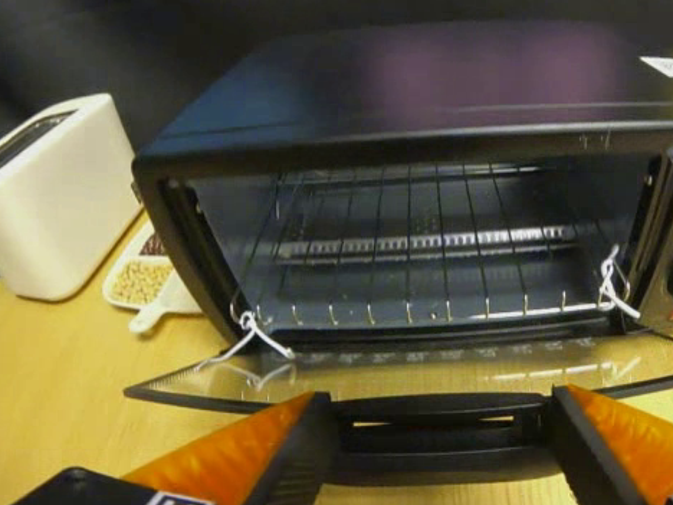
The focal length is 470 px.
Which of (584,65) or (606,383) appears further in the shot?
(606,383)

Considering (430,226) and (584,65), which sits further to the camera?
(430,226)

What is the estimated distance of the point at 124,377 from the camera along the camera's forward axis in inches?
13.80

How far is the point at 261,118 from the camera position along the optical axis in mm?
218

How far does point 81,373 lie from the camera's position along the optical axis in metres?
0.362

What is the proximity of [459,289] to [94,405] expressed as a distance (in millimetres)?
310

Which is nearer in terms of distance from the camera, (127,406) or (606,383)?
(606,383)

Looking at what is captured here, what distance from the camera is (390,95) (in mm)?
217

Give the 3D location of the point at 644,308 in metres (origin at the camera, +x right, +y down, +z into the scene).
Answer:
(0.186, 0.045, 0.244)

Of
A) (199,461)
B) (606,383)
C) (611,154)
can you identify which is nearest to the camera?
(199,461)

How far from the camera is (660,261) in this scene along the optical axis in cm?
21.8

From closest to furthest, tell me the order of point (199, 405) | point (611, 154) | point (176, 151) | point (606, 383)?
point (611, 154) → point (176, 151) → point (606, 383) → point (199, 405)

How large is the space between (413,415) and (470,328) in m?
0.143

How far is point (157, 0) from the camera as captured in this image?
1.689 feet

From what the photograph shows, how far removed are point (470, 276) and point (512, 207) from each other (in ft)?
0.239

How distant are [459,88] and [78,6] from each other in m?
0.614

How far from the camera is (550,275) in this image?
27.6 cm

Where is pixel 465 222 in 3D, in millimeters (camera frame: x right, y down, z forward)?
(90, -24, 321)

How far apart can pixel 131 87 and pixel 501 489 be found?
2.267ft

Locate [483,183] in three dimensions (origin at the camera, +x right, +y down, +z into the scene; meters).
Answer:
(0.113, -0.061, 0.347)

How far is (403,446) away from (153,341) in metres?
0.287

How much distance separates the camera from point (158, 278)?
0.416m

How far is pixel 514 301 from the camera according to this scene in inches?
10.77
